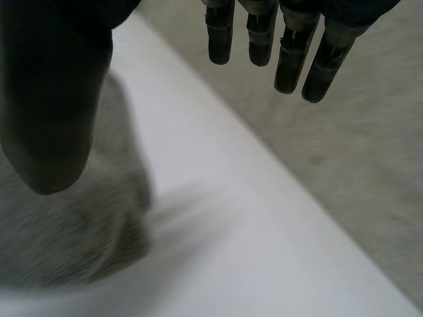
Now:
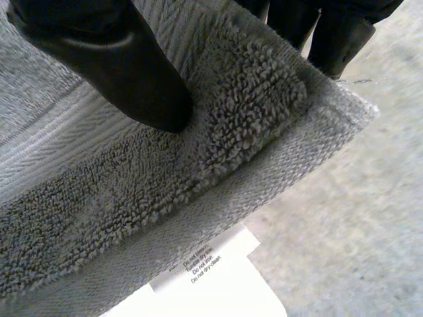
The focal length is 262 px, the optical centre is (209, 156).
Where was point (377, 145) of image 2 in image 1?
out of view
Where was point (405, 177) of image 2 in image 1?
out of view
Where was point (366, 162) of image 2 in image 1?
out of view
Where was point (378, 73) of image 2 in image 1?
out of view
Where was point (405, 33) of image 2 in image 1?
out of view
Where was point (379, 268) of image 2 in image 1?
out of view
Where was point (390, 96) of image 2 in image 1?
out of view
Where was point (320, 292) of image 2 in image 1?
out of view
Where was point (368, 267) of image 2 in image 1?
out of view
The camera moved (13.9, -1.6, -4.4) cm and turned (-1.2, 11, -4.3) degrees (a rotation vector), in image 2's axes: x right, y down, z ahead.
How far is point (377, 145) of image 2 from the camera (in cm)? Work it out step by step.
Same point in image 1: out of view, so can't triangulate
Depth ≈ 54.7 cm
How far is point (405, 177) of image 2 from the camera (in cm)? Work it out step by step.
Same point in image 1: out of view, so can't triangulate
Depth ≈ 53.3 cm
